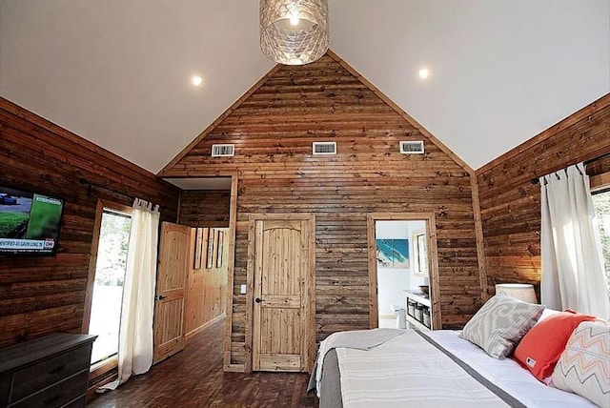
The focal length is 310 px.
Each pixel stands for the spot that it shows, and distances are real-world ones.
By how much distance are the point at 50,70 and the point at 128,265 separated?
2513 mm

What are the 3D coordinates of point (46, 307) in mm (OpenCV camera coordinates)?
(-2500, 999, 3039)

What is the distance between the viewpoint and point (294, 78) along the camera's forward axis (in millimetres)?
5070

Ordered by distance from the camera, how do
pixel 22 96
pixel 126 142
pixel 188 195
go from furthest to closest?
pixel 188 195, pixel 126 142, pixel 22 96

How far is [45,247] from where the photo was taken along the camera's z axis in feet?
9.69

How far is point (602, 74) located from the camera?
2.51 m

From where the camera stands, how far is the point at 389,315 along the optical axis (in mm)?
7699

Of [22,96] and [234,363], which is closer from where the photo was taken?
[22,96]

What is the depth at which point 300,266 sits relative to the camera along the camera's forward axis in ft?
15.3

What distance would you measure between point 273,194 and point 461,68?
2954 millimetres

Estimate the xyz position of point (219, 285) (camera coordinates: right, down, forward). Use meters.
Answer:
(-2.27, 2.17, 8.36)

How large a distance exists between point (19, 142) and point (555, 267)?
519cm

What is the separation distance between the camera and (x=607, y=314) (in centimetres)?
262

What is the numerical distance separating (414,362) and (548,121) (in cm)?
284

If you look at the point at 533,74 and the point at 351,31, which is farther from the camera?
the point at 351,31

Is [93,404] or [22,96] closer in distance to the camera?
[22,96]

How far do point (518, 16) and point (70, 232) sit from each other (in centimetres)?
478

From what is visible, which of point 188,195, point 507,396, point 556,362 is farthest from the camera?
point 188,195

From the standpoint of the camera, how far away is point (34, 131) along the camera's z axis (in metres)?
2.96

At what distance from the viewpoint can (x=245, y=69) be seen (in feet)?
14.9

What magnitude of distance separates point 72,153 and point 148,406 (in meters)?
2.79

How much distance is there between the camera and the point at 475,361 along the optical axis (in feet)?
7.18

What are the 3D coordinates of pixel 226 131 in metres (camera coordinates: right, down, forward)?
(-1.25, -1.16, 5.02)
